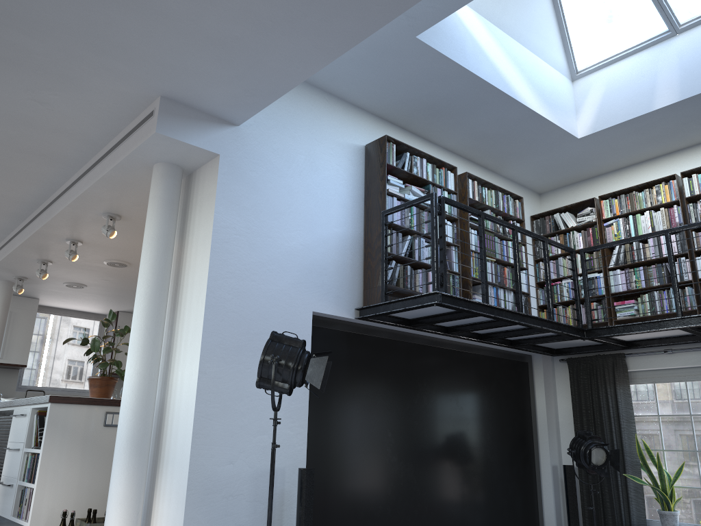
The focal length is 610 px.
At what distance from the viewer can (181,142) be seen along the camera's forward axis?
4.59 m

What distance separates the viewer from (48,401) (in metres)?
5.06

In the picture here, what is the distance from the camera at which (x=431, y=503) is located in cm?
557

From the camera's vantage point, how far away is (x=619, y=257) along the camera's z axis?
6651mm

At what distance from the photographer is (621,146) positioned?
6.63m

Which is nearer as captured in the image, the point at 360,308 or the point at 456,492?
the point at 360,308

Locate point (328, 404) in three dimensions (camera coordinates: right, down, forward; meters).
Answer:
(-0.19, 1.38, 5.05)

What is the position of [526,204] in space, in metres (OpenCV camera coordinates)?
(2.21, -0.43, 7.64)

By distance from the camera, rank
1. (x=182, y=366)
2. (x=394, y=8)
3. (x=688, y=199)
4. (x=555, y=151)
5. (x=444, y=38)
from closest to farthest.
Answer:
(x=394, y=8) → (x=182, y=366) → (x=444, y=38) → (x=688, y=199) → (x=555, y=151)

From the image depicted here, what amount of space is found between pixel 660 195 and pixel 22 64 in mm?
6055

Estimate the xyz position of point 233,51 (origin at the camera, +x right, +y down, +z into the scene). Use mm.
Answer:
(-774, -1233, 4001)

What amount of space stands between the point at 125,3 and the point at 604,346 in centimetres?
585

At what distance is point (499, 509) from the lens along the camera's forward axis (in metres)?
6.17

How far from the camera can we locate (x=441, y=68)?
5.32 meters

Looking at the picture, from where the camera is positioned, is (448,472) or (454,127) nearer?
(448,472)

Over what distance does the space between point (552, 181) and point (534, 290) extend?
1.39 meters

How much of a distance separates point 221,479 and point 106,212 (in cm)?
311

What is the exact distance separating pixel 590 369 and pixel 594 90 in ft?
10.1

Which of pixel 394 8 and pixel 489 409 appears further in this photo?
pixel 489 409

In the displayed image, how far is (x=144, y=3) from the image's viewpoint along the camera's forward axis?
3.57 metres

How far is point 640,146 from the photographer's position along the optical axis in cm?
662

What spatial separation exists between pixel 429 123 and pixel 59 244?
4.48 m

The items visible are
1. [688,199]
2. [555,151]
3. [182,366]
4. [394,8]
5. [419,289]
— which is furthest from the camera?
[555,151]
